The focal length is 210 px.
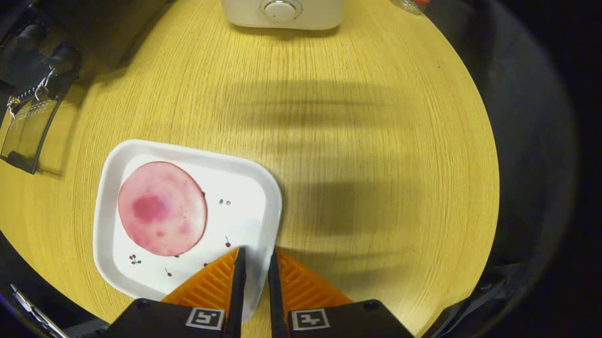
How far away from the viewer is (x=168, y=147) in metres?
0.133

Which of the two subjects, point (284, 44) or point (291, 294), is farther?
point (284, 44)

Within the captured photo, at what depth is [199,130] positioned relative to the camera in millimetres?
152

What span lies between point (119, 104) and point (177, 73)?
3.22 inches

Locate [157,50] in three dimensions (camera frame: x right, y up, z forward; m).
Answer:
(-0.164, 0.167, 0.168)

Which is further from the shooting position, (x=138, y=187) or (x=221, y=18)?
(x=221, y=18)

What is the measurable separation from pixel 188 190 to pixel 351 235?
12.4 cm

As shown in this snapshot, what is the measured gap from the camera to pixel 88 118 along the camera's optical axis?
0.150 metres

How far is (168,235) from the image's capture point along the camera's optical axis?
0.130 metres

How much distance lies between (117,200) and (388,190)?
226 millimetres

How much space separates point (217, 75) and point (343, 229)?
181mm

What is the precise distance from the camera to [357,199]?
0.486 ft

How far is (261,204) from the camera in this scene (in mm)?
143

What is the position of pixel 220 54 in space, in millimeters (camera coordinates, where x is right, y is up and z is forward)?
(-74, 131, 167)

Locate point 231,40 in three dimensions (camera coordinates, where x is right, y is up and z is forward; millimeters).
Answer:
(-65, 154, 172)

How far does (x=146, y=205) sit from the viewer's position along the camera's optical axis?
131 millimetres

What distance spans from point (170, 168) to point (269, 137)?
81 millimetres

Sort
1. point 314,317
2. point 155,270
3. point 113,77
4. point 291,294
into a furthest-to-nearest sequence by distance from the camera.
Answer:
point 113,77 > point 155,270 > point 291,294 > point 314,317

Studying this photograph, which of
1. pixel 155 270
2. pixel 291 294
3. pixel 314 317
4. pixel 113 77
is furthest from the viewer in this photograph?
pixel 113 77

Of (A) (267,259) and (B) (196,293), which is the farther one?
(A) (267,259)

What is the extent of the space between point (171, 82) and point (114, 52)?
120mm

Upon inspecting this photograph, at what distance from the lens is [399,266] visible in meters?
0.136

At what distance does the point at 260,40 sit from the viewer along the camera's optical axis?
6.80 inches
